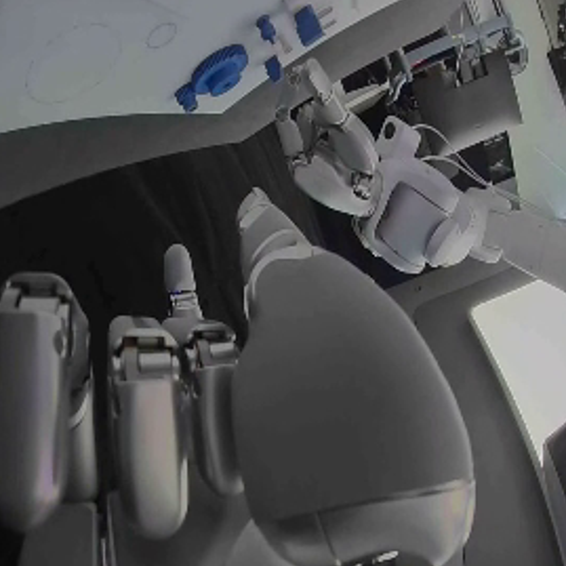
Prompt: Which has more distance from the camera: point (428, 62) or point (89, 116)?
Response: Point (428, 62)

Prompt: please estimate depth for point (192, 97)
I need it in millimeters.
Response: ~252 mm

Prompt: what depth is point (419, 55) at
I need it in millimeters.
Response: ~1174 mm

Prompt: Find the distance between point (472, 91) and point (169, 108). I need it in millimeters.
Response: ~1664 mm

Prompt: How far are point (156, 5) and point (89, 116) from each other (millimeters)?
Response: ~101 mm

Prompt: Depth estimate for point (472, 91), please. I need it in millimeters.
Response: ~1241 mm

